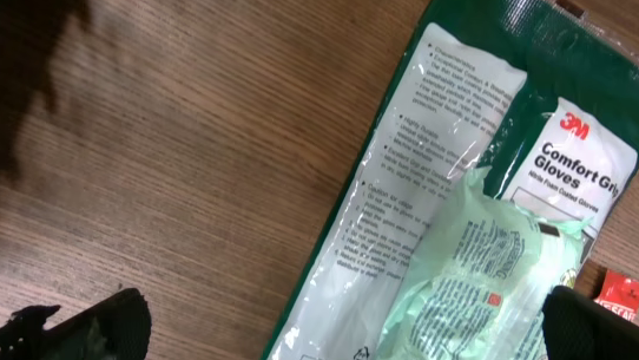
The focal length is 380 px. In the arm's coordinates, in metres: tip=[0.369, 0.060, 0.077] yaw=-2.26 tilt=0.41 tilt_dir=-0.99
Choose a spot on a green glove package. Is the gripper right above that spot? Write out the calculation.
Green glove package: pixel (521, 97)
Spot straight below the gripper: (324, 233)
Error right in the image ≈ 0.092 m
Error up in the image ≈ 0.066 m
Image right, in the arm's axes = (cos(yaw), sin(yaw)) = (cos(-2.26), sin(-2.26)) = (-0.636, -0.772)
Image up, in the arm's axes = (-sin(yaw), cos(yaw)) = (0.772, -0.636)
Move = error right · image right + error up · image up = 0.092 · (-0.636, -0.772) + 0.066 · (0.772, -0.636) = (-0.008, -0.113) m
Target = tip + move = (0.369, 0.060) + (-0.008, -0.113) = (0.361, -0.053) m
Distance to move = √((-0.008)² + (-0.113)²) = 0.113 m
Lined up (within 0.02 m)? 0.113 ≥ 0.02, so no
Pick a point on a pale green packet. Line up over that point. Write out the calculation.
Pale green packet: pixel (493, 257)
Spot straight below the gripper: (324, 233)
Error right in the image ≈ 0.065 m
Error up in the image ≈ -0.002 m
Image right, in the arm's axes = (cos(yaw), sin(yaw)) = (cos(-2.26), sin(-2.26)) = (-0.636, -0.772)
Image up, in the arm's axes = (-sin(yaw), cos(yaw)) = (0.772, -0.636)
Move = error right · image right + error up · image up = 0.065 · (-0.636, -0.772) + (-0.002) · (0.772, -0.636) = (-0.043, -0.049) m
Target = tip + move = (0.369, 0.060) + (-0.043, -0.049) = (0.326, 0.011) m
Distance to move = √((-0.043)² + (-0.049)²) = 0.065 m
Lined up already (within 0.02 m)? 0.065 ≥ 0.02, so no
